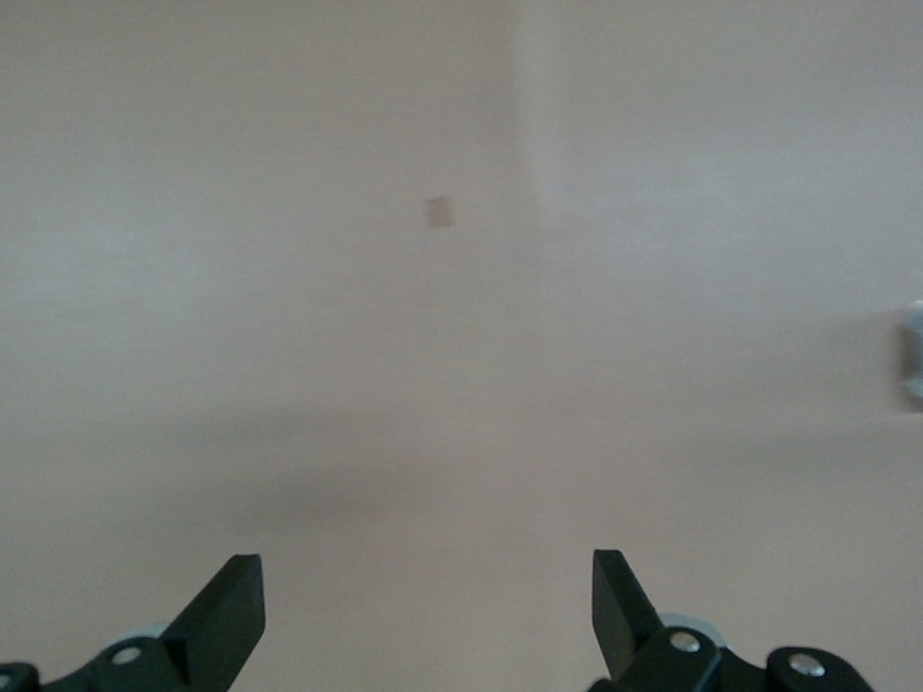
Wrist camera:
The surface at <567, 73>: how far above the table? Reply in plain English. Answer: It's 0.0 cm up.
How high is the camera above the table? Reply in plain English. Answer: The camera is at 56.5 cm.
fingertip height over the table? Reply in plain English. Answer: The tips are 40.8 cm up.
